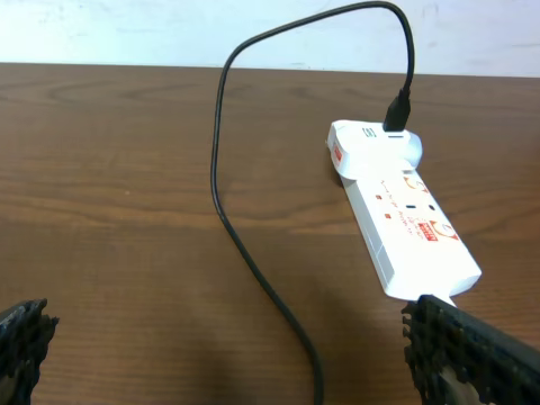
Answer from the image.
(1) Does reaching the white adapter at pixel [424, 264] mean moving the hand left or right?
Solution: right
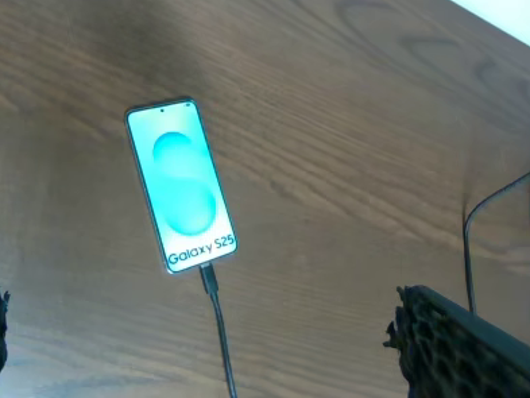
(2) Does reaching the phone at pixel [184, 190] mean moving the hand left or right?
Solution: left
